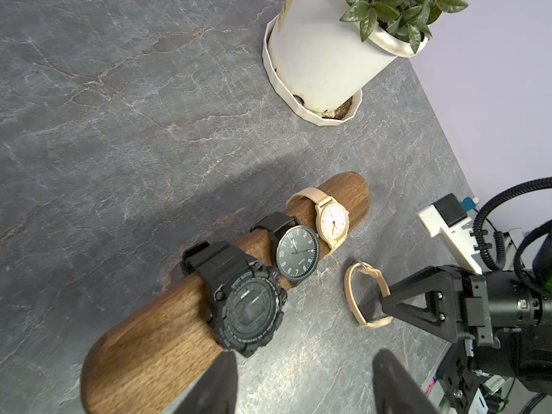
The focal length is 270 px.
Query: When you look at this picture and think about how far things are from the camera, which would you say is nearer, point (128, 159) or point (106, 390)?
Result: Point (106, 390)
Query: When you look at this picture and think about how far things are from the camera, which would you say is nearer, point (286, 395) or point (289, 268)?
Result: Point (289, 268)
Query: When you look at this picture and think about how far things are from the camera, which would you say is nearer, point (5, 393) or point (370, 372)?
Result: Point (5, 393)
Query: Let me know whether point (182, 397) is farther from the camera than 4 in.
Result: Yes
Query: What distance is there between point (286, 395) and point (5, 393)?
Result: Roughly 8.1 in
